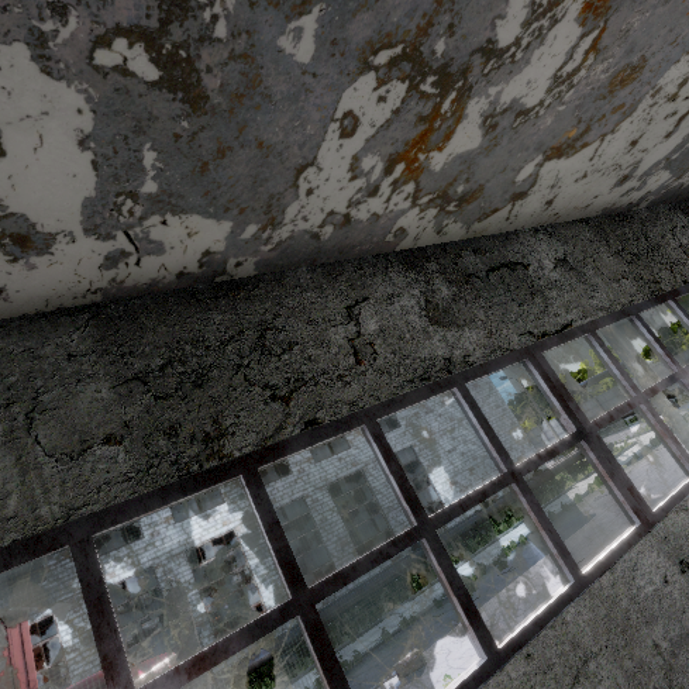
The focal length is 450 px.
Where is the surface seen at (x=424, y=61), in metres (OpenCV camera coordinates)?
(0.61, -2.16, 3.53)

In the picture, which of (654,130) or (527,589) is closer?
(654,130)

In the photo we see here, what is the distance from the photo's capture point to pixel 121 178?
3.15 metres

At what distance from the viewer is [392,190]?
478 cm

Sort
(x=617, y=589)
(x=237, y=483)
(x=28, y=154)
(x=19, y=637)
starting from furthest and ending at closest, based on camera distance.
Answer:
(x=237, y=483) > (x=19, y=637) > (x=617, y=589) > (x=28, y=154)

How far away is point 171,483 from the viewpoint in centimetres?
357

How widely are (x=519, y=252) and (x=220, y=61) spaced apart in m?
5.39

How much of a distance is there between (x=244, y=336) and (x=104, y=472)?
5.66 feet

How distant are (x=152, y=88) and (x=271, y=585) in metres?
26.5

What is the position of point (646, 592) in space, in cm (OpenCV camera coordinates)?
(310, 256, 461)

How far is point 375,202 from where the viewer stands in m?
4.81

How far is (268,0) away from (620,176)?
22.4 ft

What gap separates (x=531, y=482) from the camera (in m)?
28.9

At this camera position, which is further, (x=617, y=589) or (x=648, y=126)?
(x=648, y=126)

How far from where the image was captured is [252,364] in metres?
4.34

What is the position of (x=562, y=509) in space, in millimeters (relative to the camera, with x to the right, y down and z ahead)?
(10619, 8072, 21853)

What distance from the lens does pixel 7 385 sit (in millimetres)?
3486

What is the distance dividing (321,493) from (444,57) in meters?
27.3

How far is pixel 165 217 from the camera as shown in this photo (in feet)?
11.9

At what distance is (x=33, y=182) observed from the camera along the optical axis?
287cm

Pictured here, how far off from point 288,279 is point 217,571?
41332mm

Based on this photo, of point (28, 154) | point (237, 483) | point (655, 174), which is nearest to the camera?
point (28, 154)

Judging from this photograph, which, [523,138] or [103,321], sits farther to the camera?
[523,138]
